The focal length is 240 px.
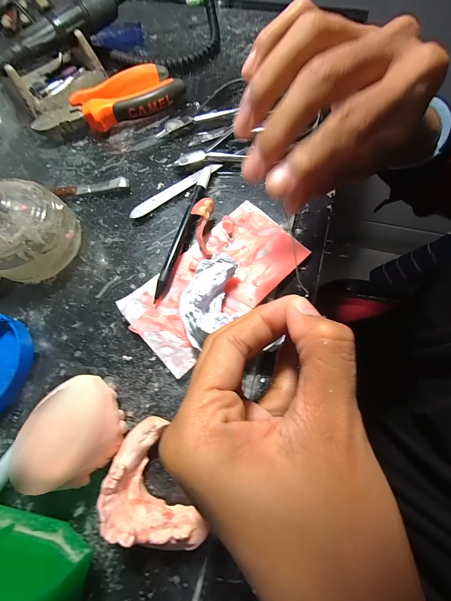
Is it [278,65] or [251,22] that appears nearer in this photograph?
[278,65]

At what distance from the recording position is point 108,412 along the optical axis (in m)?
0.15

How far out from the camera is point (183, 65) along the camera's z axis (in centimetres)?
28.8

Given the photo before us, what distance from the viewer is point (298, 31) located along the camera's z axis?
0.10 meters

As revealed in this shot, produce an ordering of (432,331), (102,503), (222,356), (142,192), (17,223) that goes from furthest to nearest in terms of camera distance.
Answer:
(432,331) > (142,192) > (17,223) > (102,503) > (222,356)

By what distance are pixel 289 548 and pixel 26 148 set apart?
381 millimetres

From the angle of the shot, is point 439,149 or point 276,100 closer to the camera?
point 276,100

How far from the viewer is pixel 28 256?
176mm

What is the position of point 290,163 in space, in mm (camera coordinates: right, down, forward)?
(29, -62, 109)

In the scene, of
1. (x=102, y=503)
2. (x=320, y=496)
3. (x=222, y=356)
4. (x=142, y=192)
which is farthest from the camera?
(x=142, y=192)

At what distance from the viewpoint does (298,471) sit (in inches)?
2.87

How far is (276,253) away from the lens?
20.2 centimetres

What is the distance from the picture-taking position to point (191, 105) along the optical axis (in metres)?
0.27

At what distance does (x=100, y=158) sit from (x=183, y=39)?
0.22m

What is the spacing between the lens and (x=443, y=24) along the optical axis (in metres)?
0.49

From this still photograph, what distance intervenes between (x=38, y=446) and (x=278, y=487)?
14.1 cm

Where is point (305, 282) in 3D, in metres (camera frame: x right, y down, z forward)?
(0.066, -0.015, 0.199)

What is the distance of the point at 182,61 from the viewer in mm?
285

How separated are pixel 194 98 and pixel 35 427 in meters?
0.34

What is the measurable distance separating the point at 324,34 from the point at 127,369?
21.5 centimetres

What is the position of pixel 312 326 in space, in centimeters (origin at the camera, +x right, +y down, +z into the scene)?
(3.2, 0.9, 8.8)

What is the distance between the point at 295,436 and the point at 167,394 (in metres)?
0.12

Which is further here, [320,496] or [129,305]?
[129,305]
